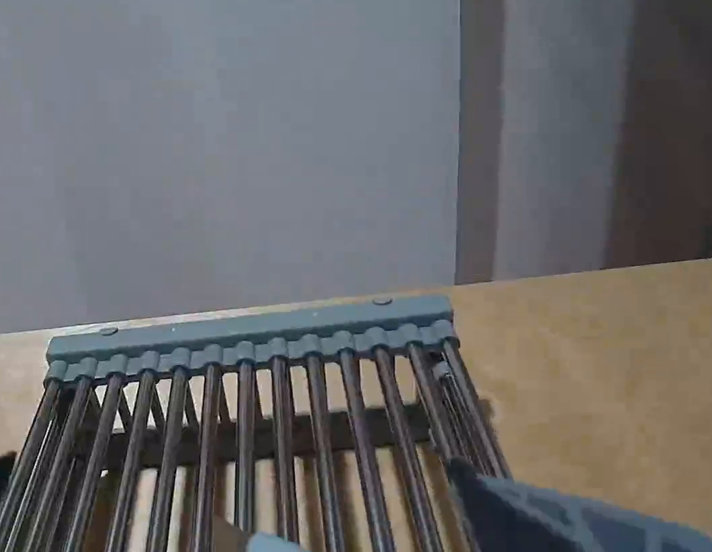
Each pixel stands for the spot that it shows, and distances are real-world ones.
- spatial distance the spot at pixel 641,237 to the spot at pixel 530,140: 1.5 feet
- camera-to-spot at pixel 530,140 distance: 5.6 feet
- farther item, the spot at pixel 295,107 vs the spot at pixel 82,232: the spot at pixel 82,232
